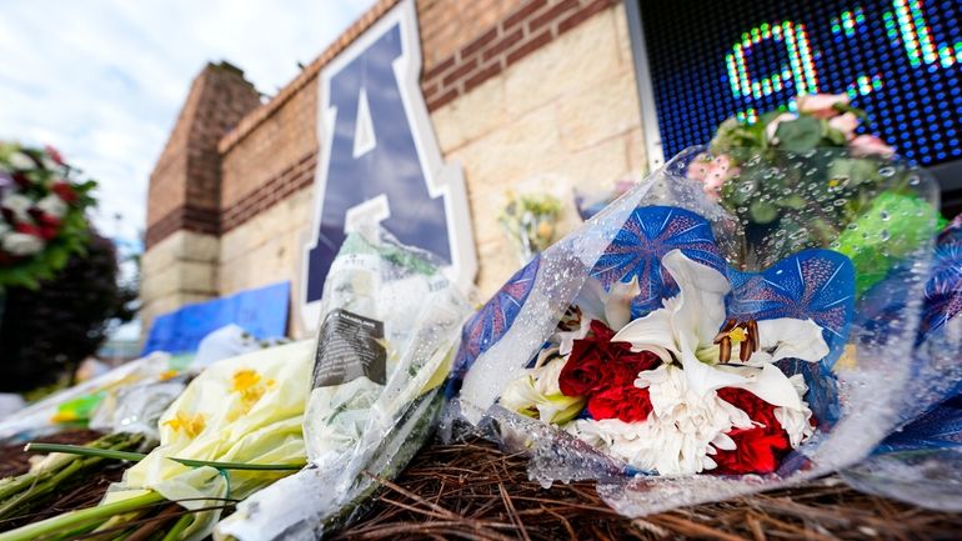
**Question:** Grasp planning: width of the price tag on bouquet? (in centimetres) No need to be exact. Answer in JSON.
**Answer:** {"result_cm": 8}

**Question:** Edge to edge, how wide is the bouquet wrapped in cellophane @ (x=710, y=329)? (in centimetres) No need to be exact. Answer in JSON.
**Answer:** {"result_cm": 26}

